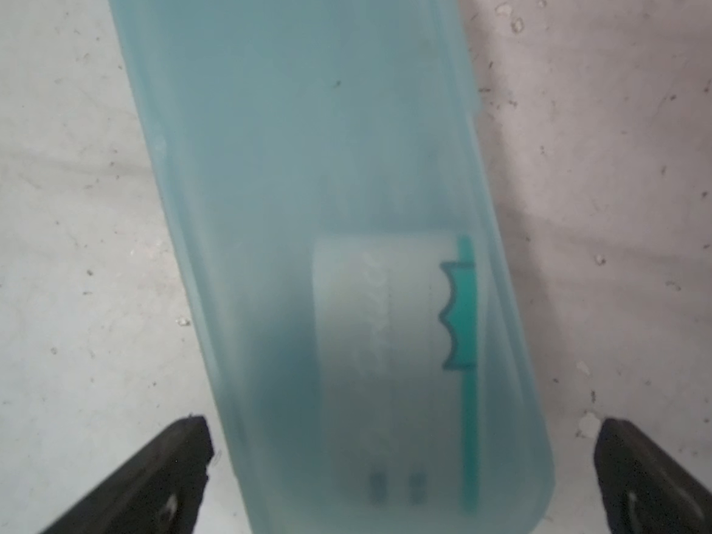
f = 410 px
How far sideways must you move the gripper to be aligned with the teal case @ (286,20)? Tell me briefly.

Something like 31 millimetres left.

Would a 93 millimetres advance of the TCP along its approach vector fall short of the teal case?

No

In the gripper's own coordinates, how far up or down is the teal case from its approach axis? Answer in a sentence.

Shift 81 millimetres up to line up.

